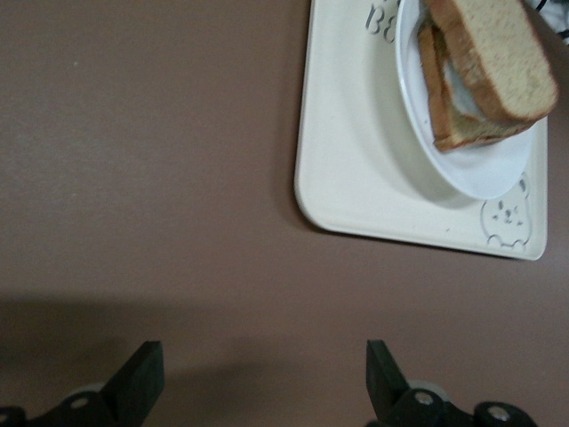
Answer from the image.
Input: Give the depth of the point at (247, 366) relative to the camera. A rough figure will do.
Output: 0.22 m
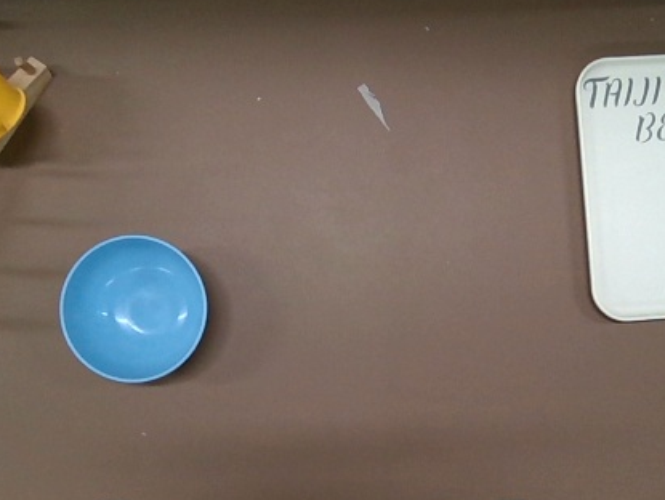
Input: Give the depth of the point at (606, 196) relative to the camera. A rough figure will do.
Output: 0.61 m
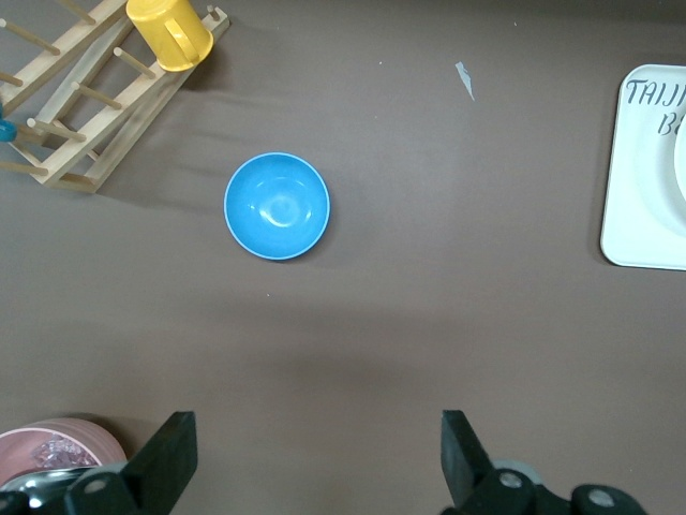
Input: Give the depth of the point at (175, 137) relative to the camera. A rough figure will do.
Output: 0.57 m
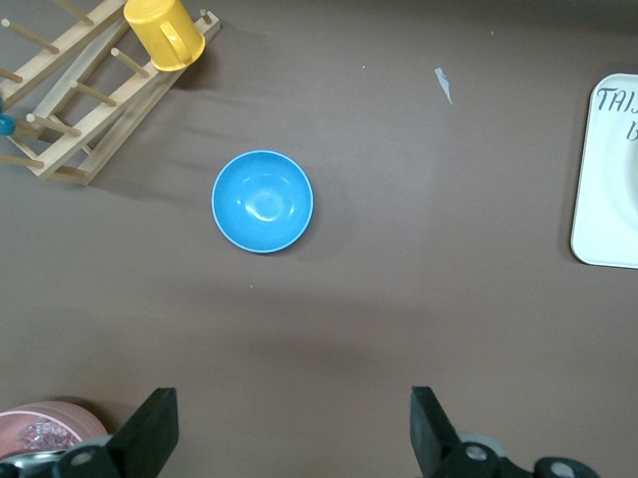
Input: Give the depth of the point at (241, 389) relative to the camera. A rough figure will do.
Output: 0.59 m
